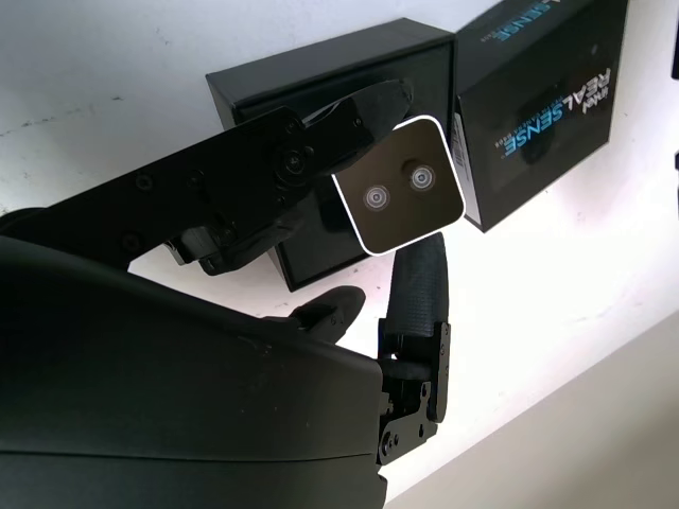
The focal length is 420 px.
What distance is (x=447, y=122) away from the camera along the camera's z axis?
175 millimetres

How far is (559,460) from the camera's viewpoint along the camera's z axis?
722 mm

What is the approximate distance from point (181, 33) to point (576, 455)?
85.9cm

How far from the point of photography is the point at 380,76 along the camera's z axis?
0.485 ft

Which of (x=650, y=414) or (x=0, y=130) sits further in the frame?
(x=650, y=414)

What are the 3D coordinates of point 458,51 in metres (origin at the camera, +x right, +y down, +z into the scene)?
(0.049, -0.091, 0.185)

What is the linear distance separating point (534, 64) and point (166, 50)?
0.15 meters

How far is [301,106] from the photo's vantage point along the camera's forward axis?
140mm

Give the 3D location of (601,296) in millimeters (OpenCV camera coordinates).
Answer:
(328, 54, 538)

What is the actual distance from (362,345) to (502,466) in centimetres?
55.4

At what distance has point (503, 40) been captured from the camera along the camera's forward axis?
0.18 metres

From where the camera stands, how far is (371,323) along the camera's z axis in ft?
1.01

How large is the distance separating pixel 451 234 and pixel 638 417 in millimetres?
738

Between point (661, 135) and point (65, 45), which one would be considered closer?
point (65, 45)

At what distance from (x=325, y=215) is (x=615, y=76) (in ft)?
0.54

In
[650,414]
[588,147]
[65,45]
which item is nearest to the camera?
[65,45]

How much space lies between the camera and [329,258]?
187mm

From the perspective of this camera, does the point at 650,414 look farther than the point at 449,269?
Yes

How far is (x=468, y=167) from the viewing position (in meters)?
0.20

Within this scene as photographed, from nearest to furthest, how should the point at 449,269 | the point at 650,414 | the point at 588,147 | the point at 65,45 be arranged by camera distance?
the point at 65,45
the point at 588,147
the point at 449,269
the point at 650,414

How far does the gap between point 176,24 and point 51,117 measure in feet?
0.17

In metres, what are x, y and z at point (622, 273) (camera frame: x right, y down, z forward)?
(0.345, 0.023, 0.521)

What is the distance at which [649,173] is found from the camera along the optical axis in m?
0.39
